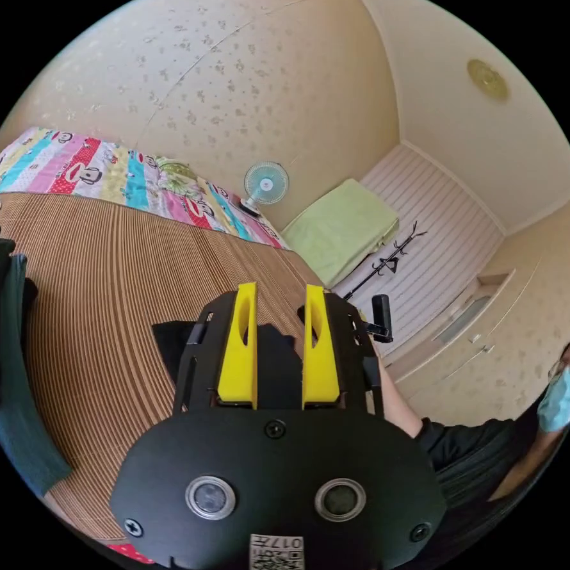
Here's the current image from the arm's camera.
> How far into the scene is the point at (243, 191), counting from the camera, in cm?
It's 168.6 cm away.
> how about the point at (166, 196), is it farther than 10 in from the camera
Yes
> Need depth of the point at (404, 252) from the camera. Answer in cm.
I'd say 221.4 cm.
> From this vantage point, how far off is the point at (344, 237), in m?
2.258 m.
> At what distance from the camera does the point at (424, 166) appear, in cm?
Estimated at 206.2 cm.
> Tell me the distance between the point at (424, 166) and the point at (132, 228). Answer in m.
It comes to 3.698 m.
